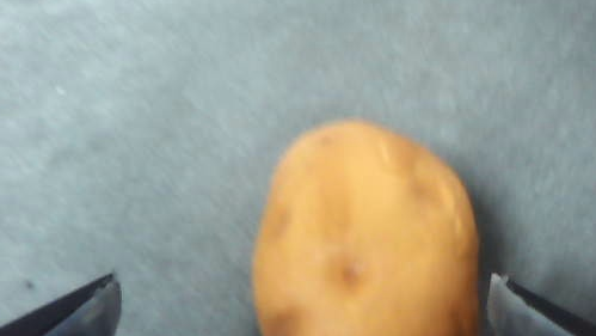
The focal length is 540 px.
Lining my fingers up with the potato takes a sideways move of 1.2 cm to the right.
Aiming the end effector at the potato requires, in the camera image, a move up.
